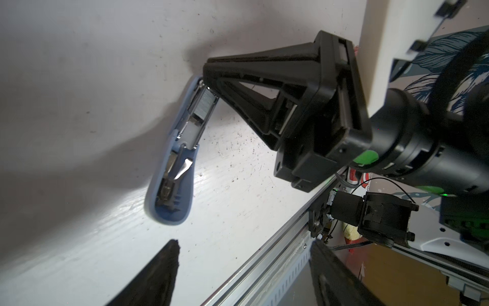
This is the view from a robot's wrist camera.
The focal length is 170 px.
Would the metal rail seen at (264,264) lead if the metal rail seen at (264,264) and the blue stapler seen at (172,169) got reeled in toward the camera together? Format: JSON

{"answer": "no"}

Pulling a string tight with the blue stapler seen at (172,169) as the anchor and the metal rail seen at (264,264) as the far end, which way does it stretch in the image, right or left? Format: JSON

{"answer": "right"}

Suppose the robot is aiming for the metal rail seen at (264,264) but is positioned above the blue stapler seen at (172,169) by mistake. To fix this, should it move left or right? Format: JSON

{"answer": "right"}

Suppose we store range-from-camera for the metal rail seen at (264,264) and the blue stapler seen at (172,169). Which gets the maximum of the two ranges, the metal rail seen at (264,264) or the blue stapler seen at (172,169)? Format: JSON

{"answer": "the metal rail"}

